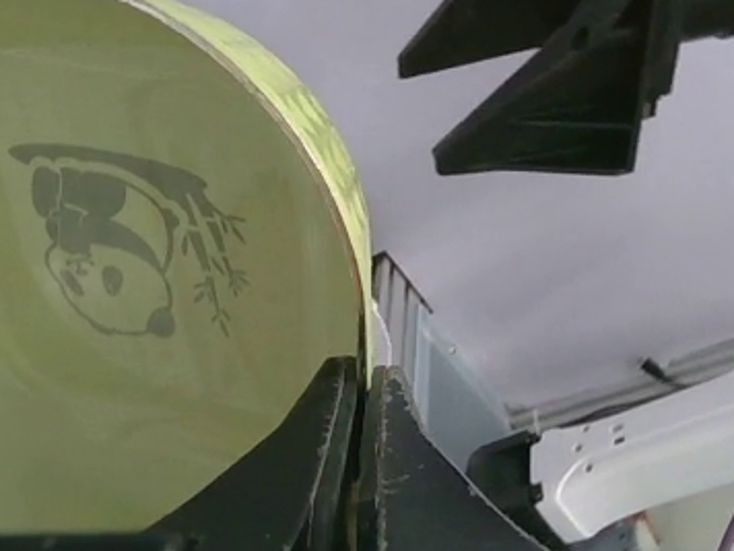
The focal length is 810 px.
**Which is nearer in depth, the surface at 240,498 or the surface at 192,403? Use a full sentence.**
Between the surface at 192,403 and the surface at 240,498, the nearer to the camera turns out to be the surface at 240,498.

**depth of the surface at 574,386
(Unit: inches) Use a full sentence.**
The distance between the lens and the surface at 574,386 is 37.3 in.

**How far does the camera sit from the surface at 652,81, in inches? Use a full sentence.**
The distance from the camera to the surface at 652,81 is 11.7 in.

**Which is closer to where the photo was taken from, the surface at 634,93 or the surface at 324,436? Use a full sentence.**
Of the two, the surface at 634,93 and the surface at 324,436, the one nearest the camera is the surface at 324,436.

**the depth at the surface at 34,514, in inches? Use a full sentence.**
From where the picture was taken, the surface at 34,514 is about 7.8 in away.

